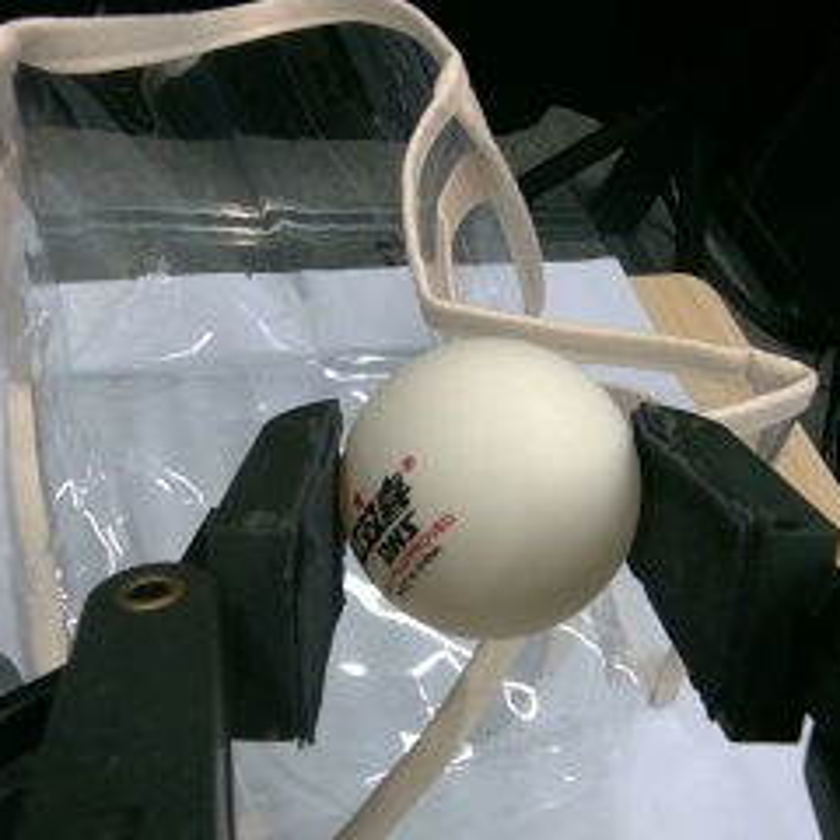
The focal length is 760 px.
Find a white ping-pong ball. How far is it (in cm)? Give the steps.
Pixel: (491, 488)
Opposite edges: (341, 488), (638, 488)
Size in pixels = 638 - 341 = 297 px
Actual size ≈ 3.5 cm
Distance = focal length × actual size / size in pixels = 760 × 3.5 / 297 = 9.0 cm
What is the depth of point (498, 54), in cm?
130.4
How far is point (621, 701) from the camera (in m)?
0.34
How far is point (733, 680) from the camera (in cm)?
7.4
